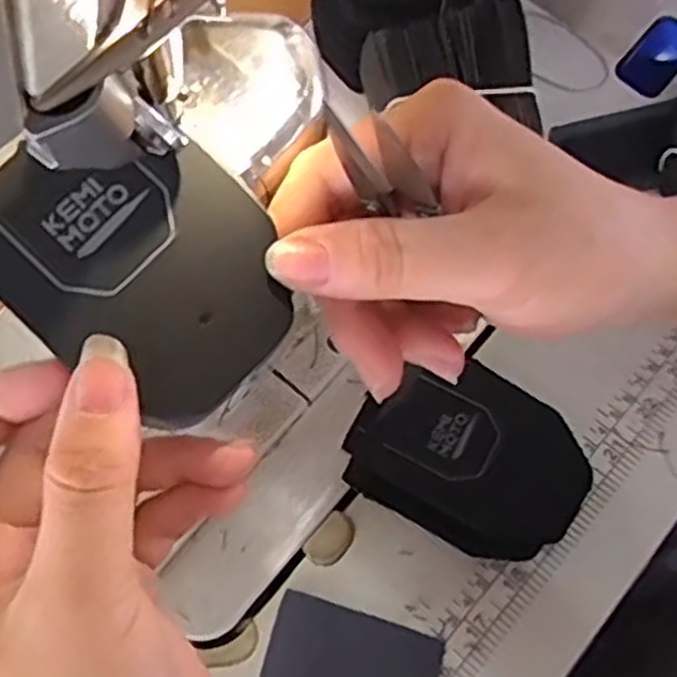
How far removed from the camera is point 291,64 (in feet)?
0.706

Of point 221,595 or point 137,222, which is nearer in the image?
point 137,222

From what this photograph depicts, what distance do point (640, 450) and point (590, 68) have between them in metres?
0.208

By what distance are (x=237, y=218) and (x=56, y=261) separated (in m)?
0.046

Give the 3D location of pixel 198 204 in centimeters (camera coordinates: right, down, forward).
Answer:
(-3.5, -3.4, 20.1)

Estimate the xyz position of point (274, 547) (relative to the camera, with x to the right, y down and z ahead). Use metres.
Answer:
(-0.028, 0.091, 0.347)

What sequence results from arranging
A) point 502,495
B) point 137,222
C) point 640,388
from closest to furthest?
point 137,222 < point 502,495 < point 640,388

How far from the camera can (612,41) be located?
435mm

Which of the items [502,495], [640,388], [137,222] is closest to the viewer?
[137,222]

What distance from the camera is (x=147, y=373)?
19.5cm

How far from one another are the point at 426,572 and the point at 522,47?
23.4cm

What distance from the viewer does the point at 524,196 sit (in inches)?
7.81

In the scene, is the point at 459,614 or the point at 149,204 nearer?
the point at 149,204

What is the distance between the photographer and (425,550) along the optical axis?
13.66 inches

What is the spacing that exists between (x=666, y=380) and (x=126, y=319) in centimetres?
27.0

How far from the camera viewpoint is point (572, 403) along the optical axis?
0.364 meters

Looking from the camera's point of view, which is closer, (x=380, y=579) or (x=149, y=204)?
(x=149, y=204)

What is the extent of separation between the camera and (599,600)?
33.7 cm

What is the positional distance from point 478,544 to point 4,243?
215 millimetres

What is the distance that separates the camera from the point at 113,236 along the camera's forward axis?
0.651ft

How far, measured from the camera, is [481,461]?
0.332 m

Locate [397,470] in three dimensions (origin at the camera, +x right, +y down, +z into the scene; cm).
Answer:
(2.5, 5.5, 33.1)

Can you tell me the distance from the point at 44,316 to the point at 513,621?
238 millimetres
